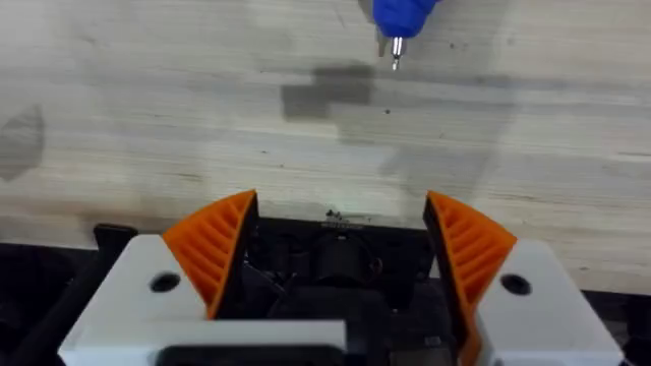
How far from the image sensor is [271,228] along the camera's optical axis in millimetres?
387

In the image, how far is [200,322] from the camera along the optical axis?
0.097 m

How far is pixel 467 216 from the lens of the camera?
15.1 cm

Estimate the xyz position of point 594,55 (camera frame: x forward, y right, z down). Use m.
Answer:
(0.289, 0.206, -0.095)

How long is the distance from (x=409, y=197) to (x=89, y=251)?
0.375 metres

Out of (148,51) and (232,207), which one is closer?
(232,207)

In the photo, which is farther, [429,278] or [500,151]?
[429,278]

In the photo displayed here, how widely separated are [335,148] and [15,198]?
345 millimetres

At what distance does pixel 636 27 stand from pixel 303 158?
0.280m

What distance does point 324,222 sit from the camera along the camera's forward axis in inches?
15.36

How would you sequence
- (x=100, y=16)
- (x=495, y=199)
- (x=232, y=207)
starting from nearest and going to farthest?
(x=232, y=207), (x=100, y=16), (x=495, y=199)

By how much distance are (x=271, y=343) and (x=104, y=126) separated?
327 millimetres

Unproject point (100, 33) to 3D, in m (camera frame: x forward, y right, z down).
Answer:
(0.295, -0.183, -0.115)

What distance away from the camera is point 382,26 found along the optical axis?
25.2 centimetres

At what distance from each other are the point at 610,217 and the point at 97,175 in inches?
20.34

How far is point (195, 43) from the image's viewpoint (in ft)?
0.972

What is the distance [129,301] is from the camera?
4.11 inches

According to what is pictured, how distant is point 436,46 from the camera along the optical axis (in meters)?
0.290

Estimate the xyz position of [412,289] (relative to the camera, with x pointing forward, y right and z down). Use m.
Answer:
(0.414, 0.092, 0.125)

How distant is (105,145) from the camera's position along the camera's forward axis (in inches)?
13.89

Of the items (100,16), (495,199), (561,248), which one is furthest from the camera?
(561,248)
